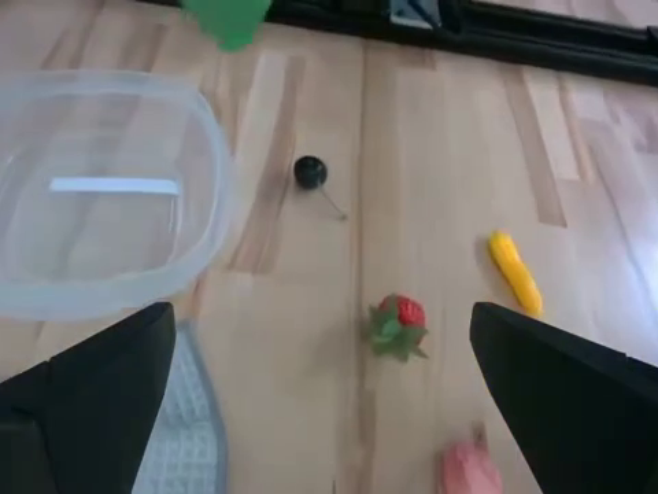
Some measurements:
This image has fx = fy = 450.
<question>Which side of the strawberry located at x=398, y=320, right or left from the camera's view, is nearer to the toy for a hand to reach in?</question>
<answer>right</answer>
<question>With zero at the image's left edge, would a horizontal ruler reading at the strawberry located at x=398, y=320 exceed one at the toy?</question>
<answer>no</answer>
